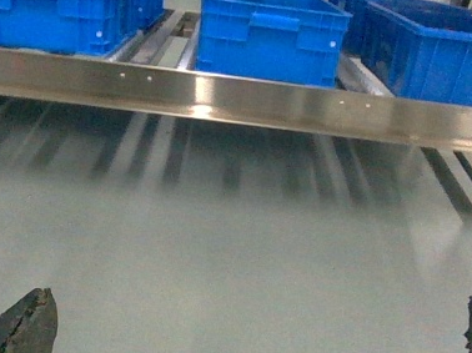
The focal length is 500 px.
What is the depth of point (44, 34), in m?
1.128
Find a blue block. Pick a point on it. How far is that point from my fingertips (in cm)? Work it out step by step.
Where the fingertips would meet: at (257, 297), depth ≈ 10.1 cm
Blue block: at (267, 29), depth ≈ 106.4 cm
Ahead = object depth - fingertip depth = 106.4 - 10.1 = 96.3 cm
Right of the fingertips ≈ 10.8 cm
Down from the fingertips ≈ -35.3 cm
Straight-line distance = √(ahead² + right² + down²) = √(96.3² + 10.8² + (-35.3)²) = 103.1 cm
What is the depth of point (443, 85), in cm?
107.5
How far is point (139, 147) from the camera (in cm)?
149.1
